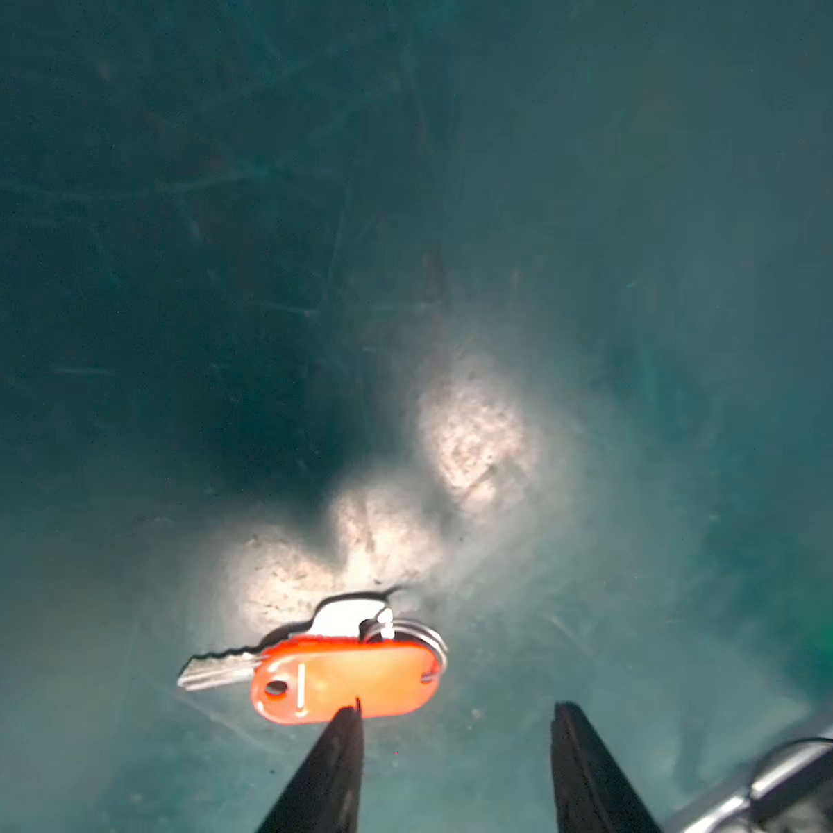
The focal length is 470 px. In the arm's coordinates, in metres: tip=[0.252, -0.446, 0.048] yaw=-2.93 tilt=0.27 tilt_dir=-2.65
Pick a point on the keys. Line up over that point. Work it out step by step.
Keys: at (348, 681)
Where the gripper would land: (417, 609)
Gap right in the picture ≈ -0.020 m
Gap up in the picture ≈ -0.016 m
Picture right, in the arm's axes = (cos(yaw), sin(yaw)) = (cos(-2.93), sin(-2.93)) = (-0.978, -0.210)
Picture up, in the arm's axes = (-sin(yaw), cos(yaw)) = (0.210, -0.978)
Move = gap right × picture right + gap up × picture up = -0.020 × (-0.978, -0.210) + (-0.016) × (0.210, -0.978) = (0.016, 0.020) m
Target = tip + move = (0.252, -0.446) + (0.016, 0.020) = (0.268, -0.426) m
Distance to move = √(0.016² + 0.020²) = 0.026 m
Lined up to begin with (within 0.02 m)? 0.026 ≥ 0.02, so no
